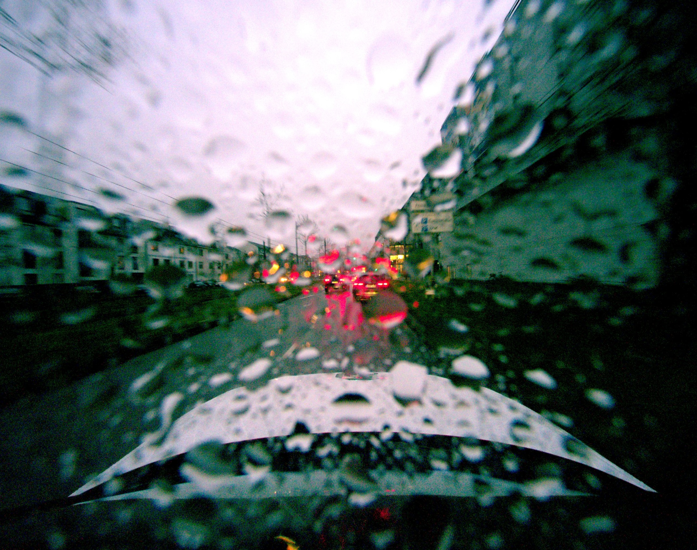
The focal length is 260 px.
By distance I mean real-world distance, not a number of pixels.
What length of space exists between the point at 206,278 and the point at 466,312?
70.2 m

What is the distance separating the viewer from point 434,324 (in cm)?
677

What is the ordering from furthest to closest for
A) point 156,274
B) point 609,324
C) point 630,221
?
point 156,274 > point 630,221 > point 609,324

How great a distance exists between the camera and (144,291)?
33144mm

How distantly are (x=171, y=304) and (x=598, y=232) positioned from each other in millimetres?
24764

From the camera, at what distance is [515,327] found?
5.91 metres

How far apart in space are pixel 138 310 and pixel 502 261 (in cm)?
2833

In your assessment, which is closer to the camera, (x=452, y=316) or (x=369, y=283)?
(x=452, y=316)

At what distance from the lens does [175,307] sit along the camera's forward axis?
12.2 meters

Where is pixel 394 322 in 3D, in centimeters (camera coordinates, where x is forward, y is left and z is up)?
(1225, -192, -229)

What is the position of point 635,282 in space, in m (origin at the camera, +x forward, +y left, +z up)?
(13.70, -14.81, -0.46)

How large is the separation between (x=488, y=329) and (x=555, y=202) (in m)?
18.5

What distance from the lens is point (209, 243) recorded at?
102 ft

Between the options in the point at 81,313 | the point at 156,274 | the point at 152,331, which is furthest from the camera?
the point at 156,274

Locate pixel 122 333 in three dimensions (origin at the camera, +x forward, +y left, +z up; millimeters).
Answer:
(6417, 5672, -1473)

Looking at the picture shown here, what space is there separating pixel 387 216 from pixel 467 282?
478 centimetres

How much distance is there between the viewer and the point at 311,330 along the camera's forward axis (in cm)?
720

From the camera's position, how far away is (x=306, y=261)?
30811 millimetres

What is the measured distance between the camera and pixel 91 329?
286 inches

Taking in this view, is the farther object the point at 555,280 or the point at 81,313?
the point at 555,280

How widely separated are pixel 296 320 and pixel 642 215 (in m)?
17.7

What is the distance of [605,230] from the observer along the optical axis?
1517 cm

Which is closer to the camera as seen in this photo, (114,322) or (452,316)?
(452,316)
